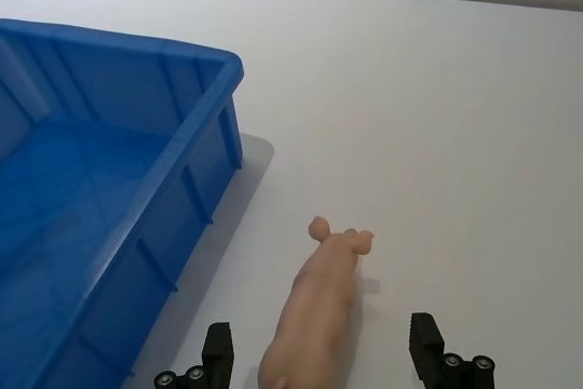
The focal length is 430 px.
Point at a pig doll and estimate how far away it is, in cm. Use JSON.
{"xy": [297, 373], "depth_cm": 16.1}
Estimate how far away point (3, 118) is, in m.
0.288
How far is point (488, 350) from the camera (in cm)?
21.4
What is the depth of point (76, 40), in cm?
25.9
